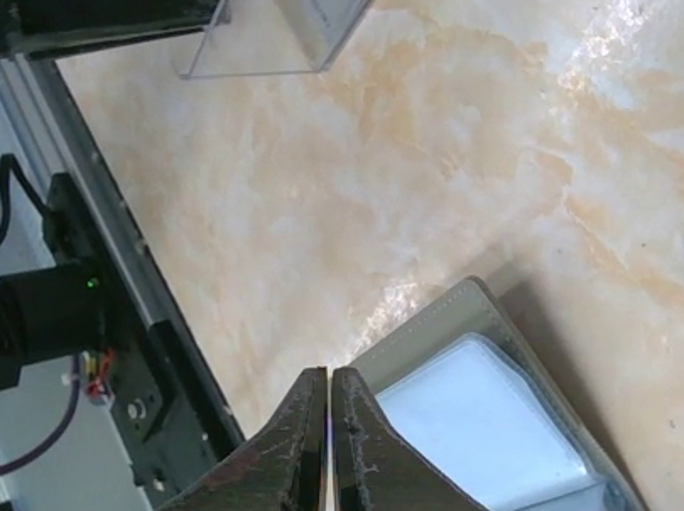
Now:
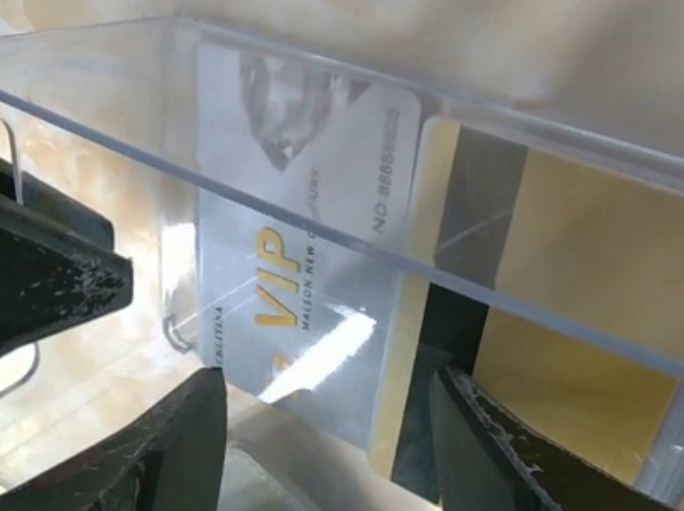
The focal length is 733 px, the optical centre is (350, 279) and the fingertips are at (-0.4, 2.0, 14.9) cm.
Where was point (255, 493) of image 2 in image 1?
[479, 321]
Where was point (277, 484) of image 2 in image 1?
[495, 308]
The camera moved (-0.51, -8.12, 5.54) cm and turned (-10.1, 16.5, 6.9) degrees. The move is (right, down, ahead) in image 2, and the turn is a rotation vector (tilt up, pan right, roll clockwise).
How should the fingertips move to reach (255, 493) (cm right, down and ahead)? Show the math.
Same point in image 1: (479, 321)
Lens distortion: small
With the camera's turn undone = (479, 321) rotated by (10.1, -16.5, -6.9) degrees = (263, 188)
Disparity in y = 188 − 493 = -305 px
Pixels from centre = 188 − 279 = -91 px
Depth = (focal length × move down − pixels from centre × move ahead) / disparity = (733 × (-8.12) − (-91) × 5.54) / (-305) = (-5951.96 − (-504.14)) / (-305) = -5447.82 / (-305) = 17.9 cm
Right of the camera = (x − centre x) × depth / focal length = (255 − 350) × 17.9 / 733 = -2.3 cm
Down from the camera = (y − centre y) × depth / focal length = (493 − 279) × 17.9 / 733 = 5.2 cm
Offset = (right, down, depth) − fingertips = (-2.3, 5.2, 17.9) − (-0.4, 2.0, 14.9) = (-1.9, 3.2, 3.0) cm
Between the fingers? no
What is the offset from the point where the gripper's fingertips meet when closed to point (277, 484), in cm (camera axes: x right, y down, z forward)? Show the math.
Same point in image 1: (495, 308)
Lens distortion: small
With the camera's turn undone = (495, 308) rotated by (10.1, -16.5, -6.9) degrees = (277, 173)
Disparity in y = 173 − 484 = -311 px
Pixels from centre = 173 − 279 = -106 px
Depth = (focal length × move down − pixels from centre × move ahead) / disparity = (733 × (-8.12) − (-106) × 5.54) / (-311) = (-5951.96 − (-587.24)) / (-311) = -5364.72 / (-311) = 17.2 cm
Right of the camera = (x − centre x) × depth / focal length = (277 − 350) × 17.2 / 733 = -1.7 cm
Down from the camera = (y − centre y) × depth / focal length = (484 − 279) × 17.2 / 733 = 4.8 cm
Offset = (right, down, depth) − fingertips = (-1.7, 4.8, 17.2) − (-0.4, 2.0, 14.9) = (-1.3, 2.8, 2.3) cm
Between the fingers? no
